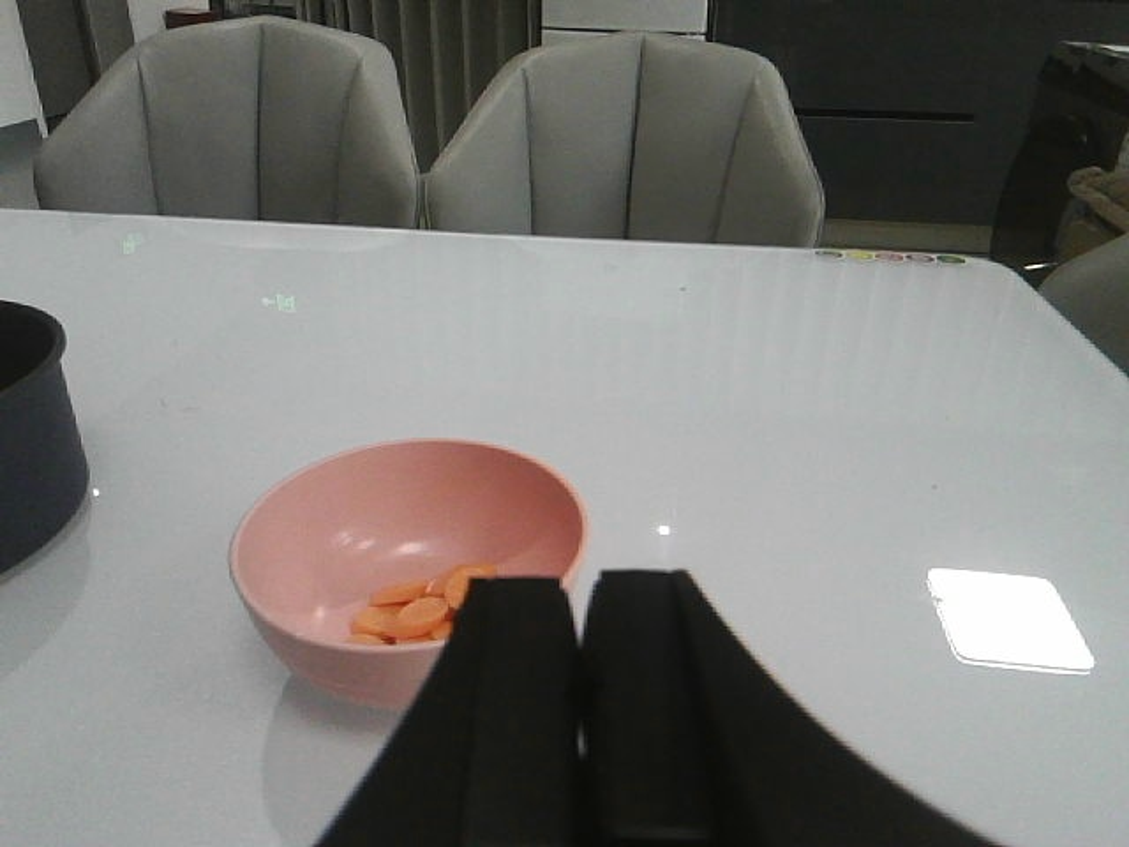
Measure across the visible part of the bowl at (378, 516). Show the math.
Real size ≈ 13.2 cm
Opposite edges: (271, 645), (530, 459)
Size in pixels = √((530 − 271)² + (645 − 459)²) = 319 px
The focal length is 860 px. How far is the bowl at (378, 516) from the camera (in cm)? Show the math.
Depth = focal length × real size ÷ size in pixels = 860 × 13.2 ÷ 319 = 35.6 cm
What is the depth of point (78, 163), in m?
1.029
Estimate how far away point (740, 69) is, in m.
1.002
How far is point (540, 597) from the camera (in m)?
0.108
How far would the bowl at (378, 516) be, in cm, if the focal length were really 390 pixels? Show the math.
Depth = focal length × real size ÷ size in pixels = 390 × 13.2 ÷ 319 = 16.1 cm
